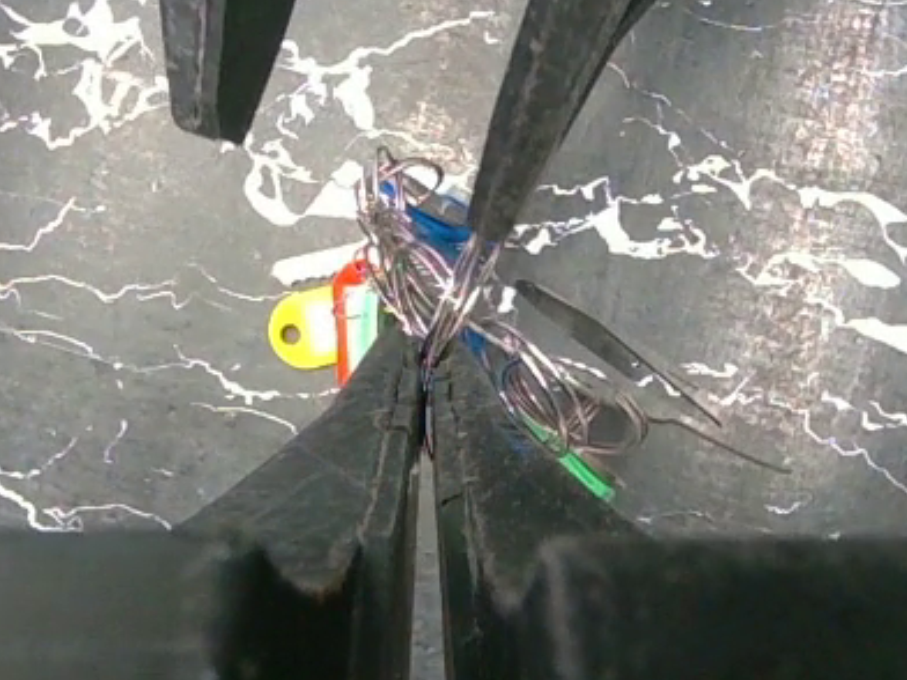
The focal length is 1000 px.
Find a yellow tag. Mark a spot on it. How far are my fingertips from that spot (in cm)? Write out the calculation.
Where the fingertips would meet: pixel (423, 351), depth ≈ 14.9 cm
Yellow tag: pixel (304, 313), depth ≈ 29.2 cm
Ahead = object depth - fingertip depth = 29.2 - 14.9 = 14.3 cm
Right of the fingertips ≈ -3.7 cm
Down from the fingertips ≈ 0.6 cm
Straight-line distance = √(ahead² + right² + down²) = √(14.3² + (-3.7)² + 0.6²) = 14.8 cm
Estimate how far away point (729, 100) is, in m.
0.29
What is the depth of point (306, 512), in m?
0.08
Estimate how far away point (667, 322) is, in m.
0.28
